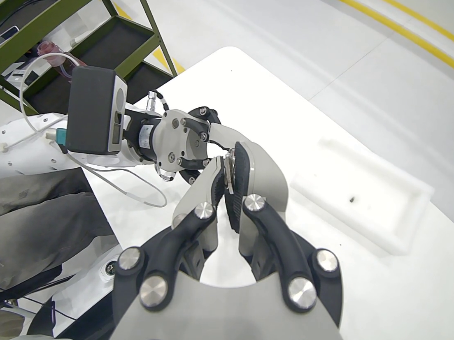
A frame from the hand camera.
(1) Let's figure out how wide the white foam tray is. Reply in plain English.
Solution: Approximately 166 millimeters.
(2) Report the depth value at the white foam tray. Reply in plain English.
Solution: Roughly 415 millimeters from the viewpoint.
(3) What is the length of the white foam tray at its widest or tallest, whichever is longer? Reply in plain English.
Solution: Best guess, 250 millimeters.
